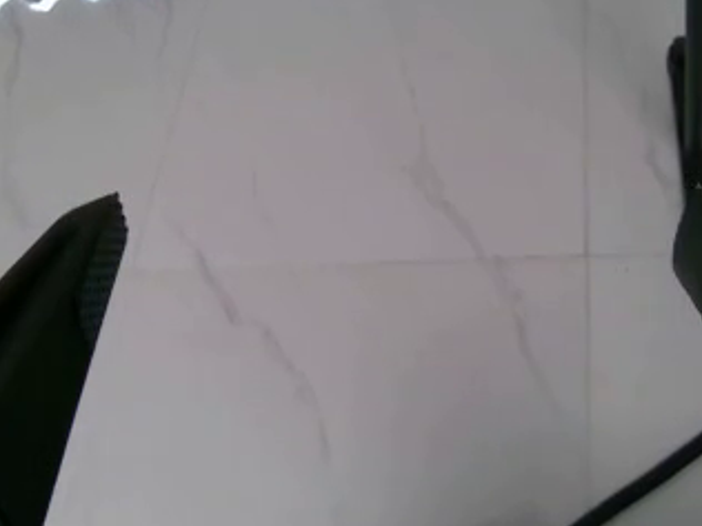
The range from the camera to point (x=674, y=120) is one hundred eight centimetres.
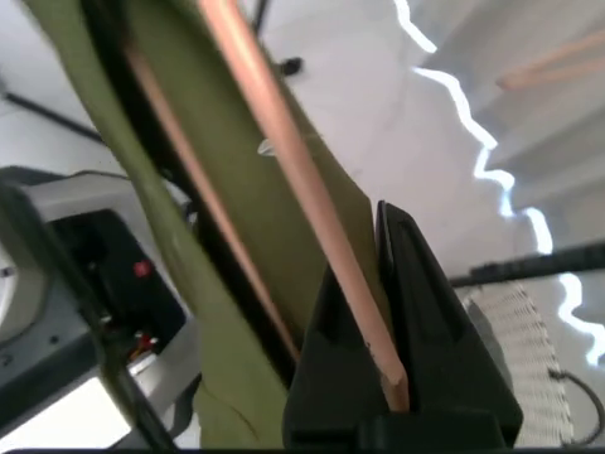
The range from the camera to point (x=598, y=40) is ninety-three centimetres.
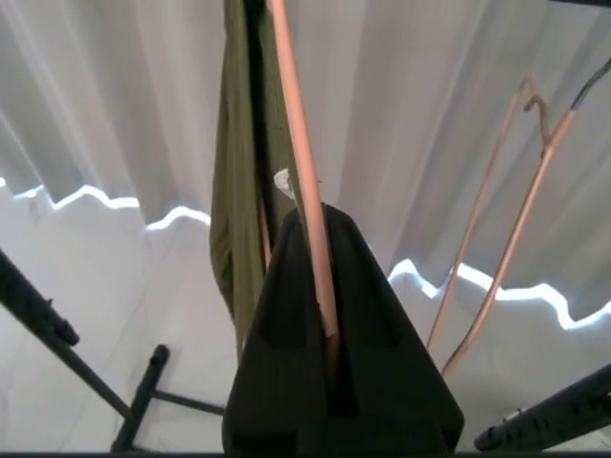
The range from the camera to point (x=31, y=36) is ninety-nine centimetres.
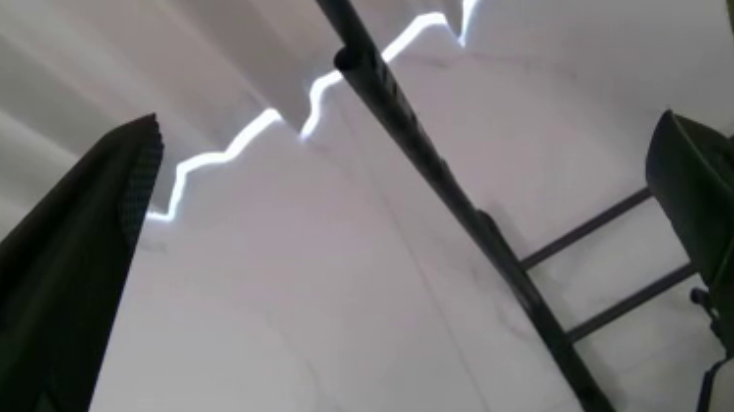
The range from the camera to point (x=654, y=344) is one hundred one centimetres.
